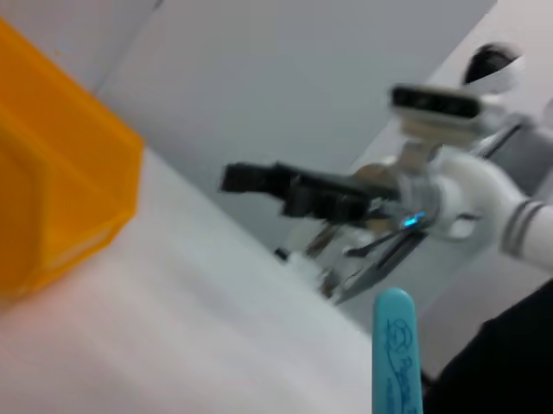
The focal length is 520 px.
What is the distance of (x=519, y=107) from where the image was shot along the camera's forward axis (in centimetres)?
242.2

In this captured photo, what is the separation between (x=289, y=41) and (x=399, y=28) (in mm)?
163

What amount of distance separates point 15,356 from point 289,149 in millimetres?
569

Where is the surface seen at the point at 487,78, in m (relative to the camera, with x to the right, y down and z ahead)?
(0.781, -0.472, 1.908)

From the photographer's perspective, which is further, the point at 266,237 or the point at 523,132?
the point at 523,132

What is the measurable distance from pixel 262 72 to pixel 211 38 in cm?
9.1

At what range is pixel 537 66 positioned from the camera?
235.3 centimetres

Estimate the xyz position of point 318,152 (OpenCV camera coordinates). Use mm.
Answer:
(78, -93, 852)

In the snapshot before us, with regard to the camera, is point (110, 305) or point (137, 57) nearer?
point (110, 305)

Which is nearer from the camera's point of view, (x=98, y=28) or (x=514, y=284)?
(x=98, y=28)

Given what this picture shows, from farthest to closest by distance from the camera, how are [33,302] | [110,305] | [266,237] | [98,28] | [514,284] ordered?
[514,284], [266,237], [98,28], [110,305], [33,302]

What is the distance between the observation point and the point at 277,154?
85.3 cm

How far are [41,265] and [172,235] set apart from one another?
289 millimetres

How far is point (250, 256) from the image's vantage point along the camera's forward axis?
28.92 inches

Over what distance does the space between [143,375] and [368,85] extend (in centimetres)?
56.9

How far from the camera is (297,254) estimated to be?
2395 millimetres

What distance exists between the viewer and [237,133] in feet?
2.755

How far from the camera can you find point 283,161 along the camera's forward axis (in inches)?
33.75

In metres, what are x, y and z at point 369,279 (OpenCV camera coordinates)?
(0.387, 0.278, 2.058)

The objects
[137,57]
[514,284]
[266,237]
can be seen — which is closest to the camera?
[137,57]

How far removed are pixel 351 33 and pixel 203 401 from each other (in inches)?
22.50

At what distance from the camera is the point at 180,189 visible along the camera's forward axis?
2.491ft

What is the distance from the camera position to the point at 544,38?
2.321 metres
